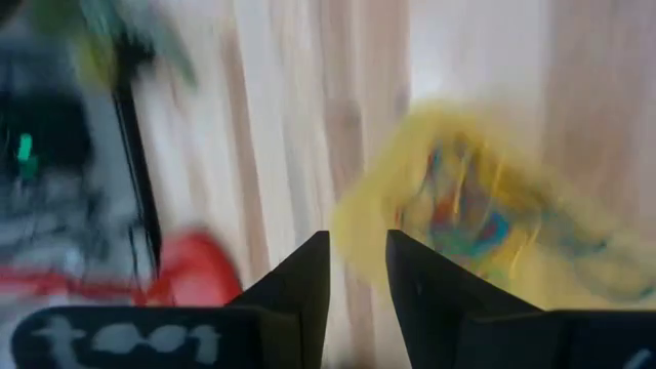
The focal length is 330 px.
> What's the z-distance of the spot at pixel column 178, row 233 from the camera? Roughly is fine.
454 mm.
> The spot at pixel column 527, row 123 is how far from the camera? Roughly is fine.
216 mm.
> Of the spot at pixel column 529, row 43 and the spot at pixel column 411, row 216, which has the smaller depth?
The spot at pixel column 529, row 43.
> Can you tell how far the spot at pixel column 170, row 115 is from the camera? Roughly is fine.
428 mm.
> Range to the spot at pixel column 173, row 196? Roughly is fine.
473 mm.
